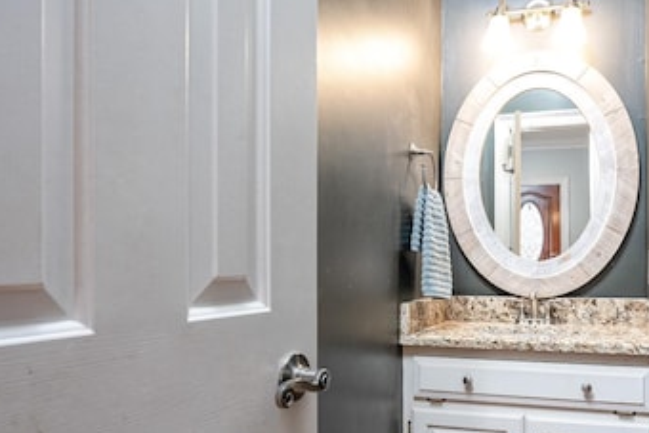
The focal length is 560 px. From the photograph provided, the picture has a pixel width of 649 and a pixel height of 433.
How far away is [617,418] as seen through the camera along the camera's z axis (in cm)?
160

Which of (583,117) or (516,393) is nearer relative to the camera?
(516,393)

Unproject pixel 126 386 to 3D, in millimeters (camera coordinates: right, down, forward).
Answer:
(-196, 175, 600)

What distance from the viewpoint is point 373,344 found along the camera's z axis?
167 cm

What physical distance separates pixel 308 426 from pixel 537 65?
184 cm

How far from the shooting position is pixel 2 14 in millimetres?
525

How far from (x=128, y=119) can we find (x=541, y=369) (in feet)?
5.07

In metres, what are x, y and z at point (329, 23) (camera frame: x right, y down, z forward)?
(0.02, -0.47, 1.43)

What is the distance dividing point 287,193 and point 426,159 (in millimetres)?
1393

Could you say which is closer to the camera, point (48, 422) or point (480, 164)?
point (48, 422)

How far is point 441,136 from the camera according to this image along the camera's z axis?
2.36m

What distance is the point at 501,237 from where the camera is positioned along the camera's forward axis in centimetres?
222

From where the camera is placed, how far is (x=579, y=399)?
5.42 feet

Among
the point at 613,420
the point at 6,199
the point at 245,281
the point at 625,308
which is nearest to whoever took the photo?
the point at 6,199

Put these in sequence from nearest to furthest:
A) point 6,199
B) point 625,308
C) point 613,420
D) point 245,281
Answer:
point 6,199 → point 245,281 → point 613,420 → point 625,308

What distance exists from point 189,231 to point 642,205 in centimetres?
191

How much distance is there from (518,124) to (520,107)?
0.07 metres

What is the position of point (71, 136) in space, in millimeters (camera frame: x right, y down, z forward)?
(-227, -72, 568)

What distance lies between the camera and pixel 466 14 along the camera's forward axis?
92.8 inches

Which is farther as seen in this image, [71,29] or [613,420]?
[613,420]

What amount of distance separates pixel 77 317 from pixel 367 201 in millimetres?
1136

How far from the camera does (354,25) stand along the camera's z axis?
5.15 ft

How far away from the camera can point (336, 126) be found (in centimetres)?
145
